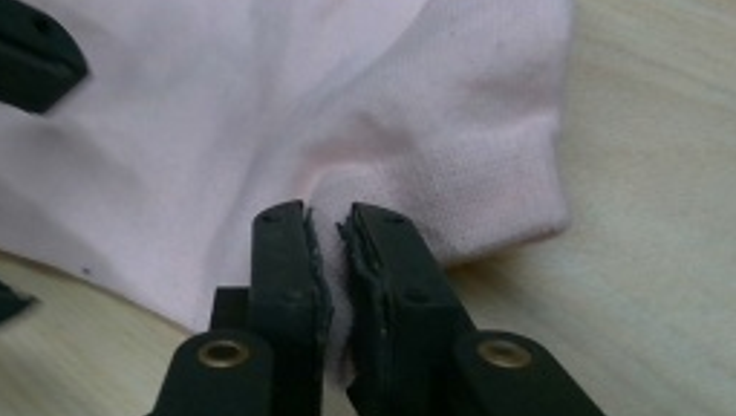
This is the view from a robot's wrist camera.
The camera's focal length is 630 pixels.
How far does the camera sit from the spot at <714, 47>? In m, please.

0.130 m.

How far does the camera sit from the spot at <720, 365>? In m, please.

0.109 m.

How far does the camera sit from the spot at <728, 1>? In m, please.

0.133 m.

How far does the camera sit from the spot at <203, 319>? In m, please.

0.103 m.

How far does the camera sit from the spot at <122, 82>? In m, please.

0.129 m.

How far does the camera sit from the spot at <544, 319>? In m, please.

0.114 m.

